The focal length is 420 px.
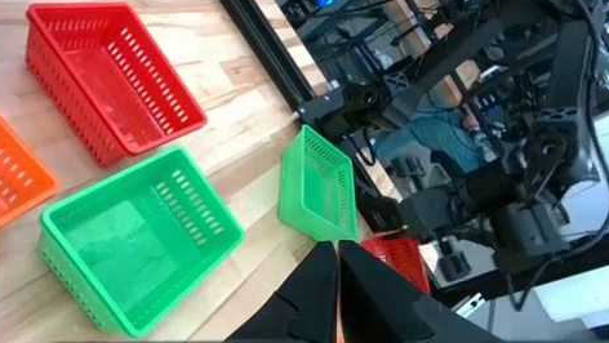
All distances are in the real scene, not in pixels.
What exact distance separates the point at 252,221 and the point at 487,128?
1.832 meters

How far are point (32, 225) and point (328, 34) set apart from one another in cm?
255.9

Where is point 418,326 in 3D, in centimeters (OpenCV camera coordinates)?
(1.7, 2.3, 6.2)

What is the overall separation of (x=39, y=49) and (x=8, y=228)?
0.162 metres

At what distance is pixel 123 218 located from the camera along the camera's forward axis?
39.5 cm

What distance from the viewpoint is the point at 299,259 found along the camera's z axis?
1.866ft

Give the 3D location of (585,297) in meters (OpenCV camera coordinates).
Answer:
(2.891, 1.299, 4.275)

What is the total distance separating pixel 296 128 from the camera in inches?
28.35

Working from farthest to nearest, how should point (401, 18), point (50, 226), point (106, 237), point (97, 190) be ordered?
point (401, 18) → point (106, 237) → point (97, 190) → point (50, 226)

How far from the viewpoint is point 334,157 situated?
0.679 m

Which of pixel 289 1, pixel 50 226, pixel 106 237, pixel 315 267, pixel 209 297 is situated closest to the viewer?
pixel 315 267

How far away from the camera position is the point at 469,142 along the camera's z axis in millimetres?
2128

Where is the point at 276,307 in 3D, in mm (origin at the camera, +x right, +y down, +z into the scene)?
(-5, 23, 68)

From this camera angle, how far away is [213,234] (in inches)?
17.06

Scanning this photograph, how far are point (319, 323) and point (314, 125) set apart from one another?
2.199 ft

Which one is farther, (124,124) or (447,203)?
(447,203)

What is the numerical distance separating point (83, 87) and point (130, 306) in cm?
19.8

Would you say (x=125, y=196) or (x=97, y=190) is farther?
(x=125, y=196)

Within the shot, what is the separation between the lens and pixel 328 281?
79 millimetres

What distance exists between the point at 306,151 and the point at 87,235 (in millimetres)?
367

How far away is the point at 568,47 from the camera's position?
50.2cm

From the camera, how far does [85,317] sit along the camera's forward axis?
1.086 ft

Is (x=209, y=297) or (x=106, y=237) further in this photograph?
(x=209, y=297)
